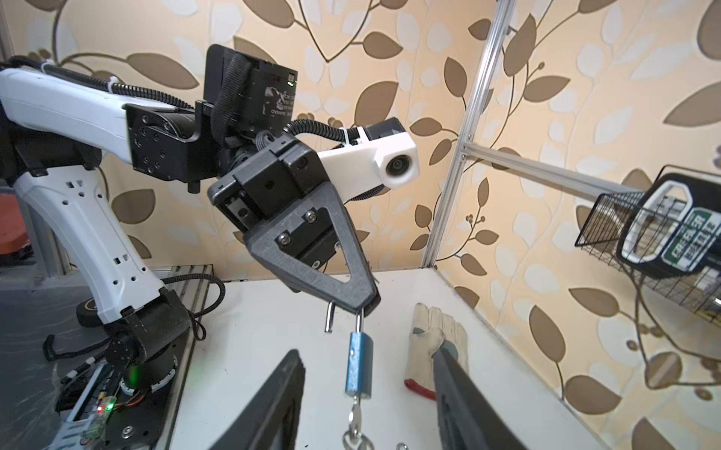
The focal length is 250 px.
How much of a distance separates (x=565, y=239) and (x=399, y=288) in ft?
1.438

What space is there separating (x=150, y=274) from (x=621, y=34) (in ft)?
3.027

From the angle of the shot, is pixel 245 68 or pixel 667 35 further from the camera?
pixel 667 35

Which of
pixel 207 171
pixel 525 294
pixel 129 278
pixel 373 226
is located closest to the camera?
pixel 207 171

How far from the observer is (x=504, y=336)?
697mm

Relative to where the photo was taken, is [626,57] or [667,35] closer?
[667,35]

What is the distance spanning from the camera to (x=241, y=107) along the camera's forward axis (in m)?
0.200

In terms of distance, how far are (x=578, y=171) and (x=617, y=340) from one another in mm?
324

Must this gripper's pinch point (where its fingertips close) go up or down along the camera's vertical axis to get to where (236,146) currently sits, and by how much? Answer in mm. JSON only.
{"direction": "up", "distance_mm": 111}

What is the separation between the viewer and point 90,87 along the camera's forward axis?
9.83 inches

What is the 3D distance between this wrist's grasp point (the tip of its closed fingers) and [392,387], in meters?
0.475

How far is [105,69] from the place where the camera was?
0.485 meters

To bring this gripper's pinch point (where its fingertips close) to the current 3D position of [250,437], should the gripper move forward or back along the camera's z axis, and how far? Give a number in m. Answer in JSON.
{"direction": "back", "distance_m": 0.035}

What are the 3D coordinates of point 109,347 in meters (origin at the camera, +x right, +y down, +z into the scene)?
(-0.354, 0.164, 0.343)

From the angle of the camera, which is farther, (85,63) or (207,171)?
(85,63)

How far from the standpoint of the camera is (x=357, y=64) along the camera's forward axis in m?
0.645

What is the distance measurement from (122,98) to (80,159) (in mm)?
165

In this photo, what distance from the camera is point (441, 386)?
0.242 feet

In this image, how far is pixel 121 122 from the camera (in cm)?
22.8

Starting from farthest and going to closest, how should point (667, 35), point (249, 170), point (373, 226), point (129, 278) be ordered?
point (373, 226)
point (667, 35)
point (129, 278)
point (249, 170)

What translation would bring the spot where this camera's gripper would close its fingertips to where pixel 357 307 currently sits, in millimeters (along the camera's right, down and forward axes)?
(-5, -7, 38)

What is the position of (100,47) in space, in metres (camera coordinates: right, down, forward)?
(-0.504, -0.300, 0.472)

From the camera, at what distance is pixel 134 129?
8.70 inches

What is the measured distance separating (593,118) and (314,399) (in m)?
0.759

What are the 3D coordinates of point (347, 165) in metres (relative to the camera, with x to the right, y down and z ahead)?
(-0.017, -0.039, 0.194)

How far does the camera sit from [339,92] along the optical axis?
653 millimetres

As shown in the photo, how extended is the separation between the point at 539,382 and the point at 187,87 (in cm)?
98.3
